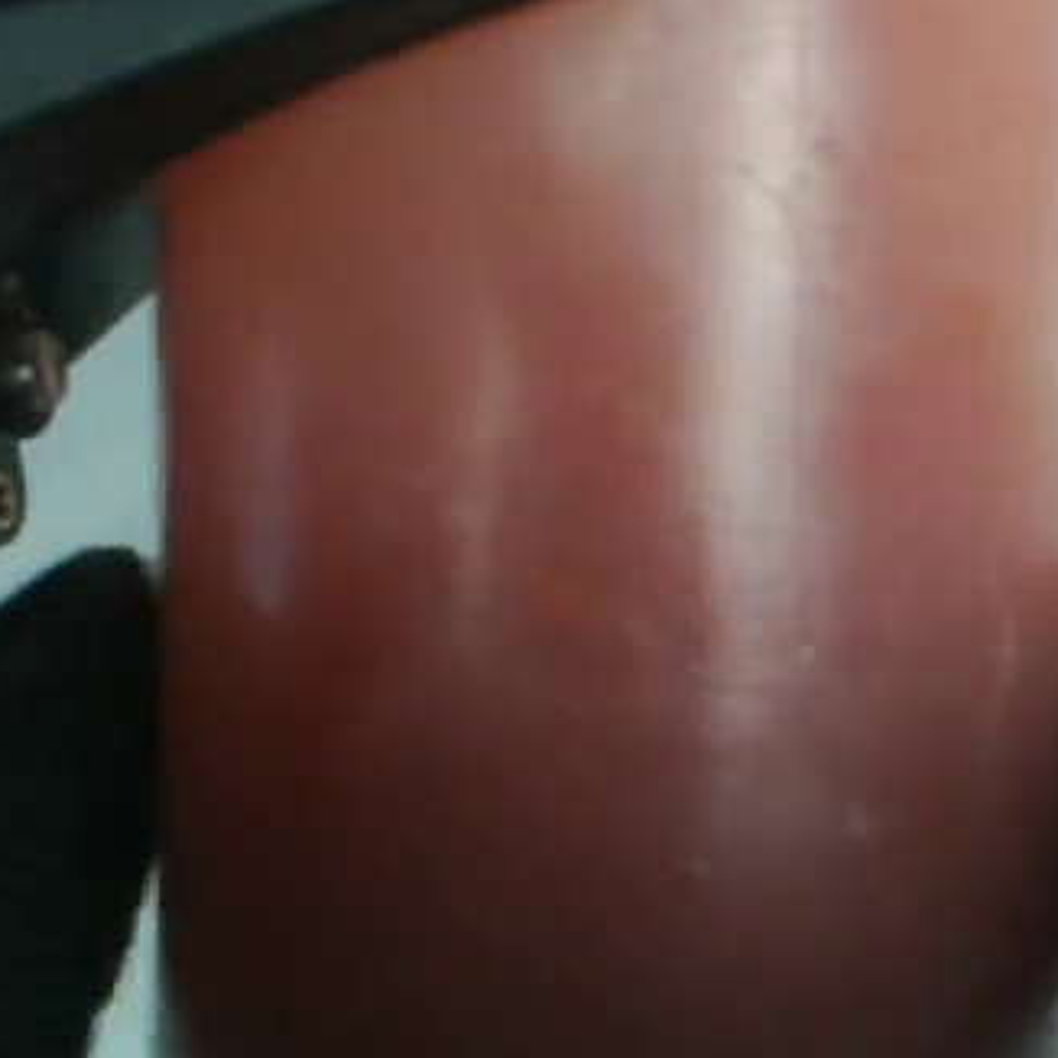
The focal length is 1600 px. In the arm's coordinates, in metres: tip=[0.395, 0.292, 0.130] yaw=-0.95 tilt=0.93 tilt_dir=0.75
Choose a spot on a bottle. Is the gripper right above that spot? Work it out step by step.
Bottle: at (640, 553)
Going straight down, the gripper lands at: (625, 742)
Error right in the image ~ 0.007 m
Error up in the image ~ -0.004 m
Image right, in the arm's axes = (cos(yaw), sin(yaw)) = (cos(-0.95), sin(-0.95)) = (0.582, -0.813)
Image up, in the arm's axes = (-sin(yaw), cos(yaw)) = (0.813, 0.582)
Move = error right * image right + error up * image up = 0.007 * (0.582, -0.813) + (-0.004) * (0.813, 0.582) = (0.001, -0.008) m
Goal = tip + move = (0.395, 0.292) + (0.001, -0.008) = (0.396, 0.284) m
Distance to move = sqrt(0.001**2 + (-0.008)**2) = 0.008 m
Lined up (within 0.02 m)? 0.008 < 0.02, so yes
